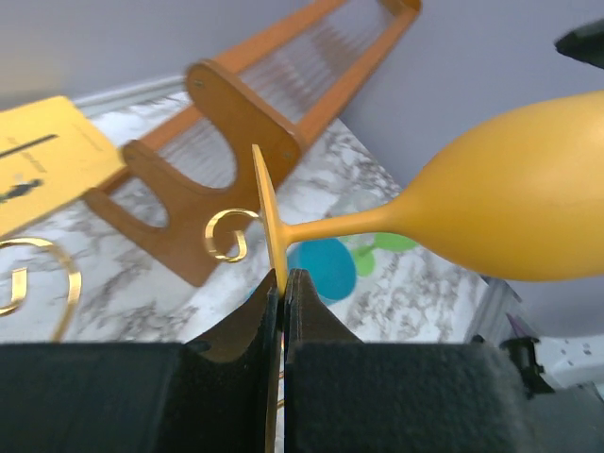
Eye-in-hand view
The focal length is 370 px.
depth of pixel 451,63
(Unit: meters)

about 0.725 m

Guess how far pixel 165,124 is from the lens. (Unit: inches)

about 16.1 in

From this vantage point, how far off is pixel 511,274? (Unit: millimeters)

about 140 mm

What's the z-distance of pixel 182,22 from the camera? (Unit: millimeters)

about 592 mm

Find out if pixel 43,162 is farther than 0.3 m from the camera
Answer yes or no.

yes

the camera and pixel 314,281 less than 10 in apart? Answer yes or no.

no

